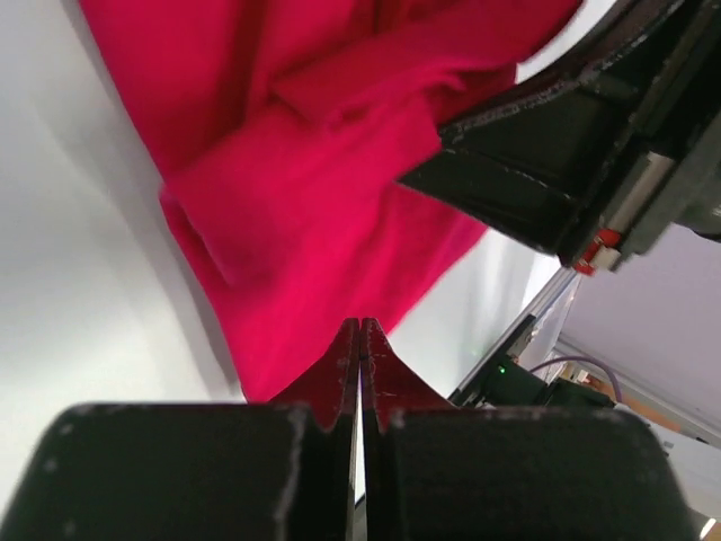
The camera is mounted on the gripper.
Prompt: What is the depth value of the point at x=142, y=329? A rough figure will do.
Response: 154 millimeters.

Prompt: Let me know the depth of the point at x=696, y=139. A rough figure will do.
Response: 138 millimeters, roughly.

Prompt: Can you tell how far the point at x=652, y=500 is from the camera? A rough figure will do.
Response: Roughly 30 millimeters.

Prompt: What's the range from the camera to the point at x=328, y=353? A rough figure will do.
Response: It's roughly 109 millimeters from the lens.

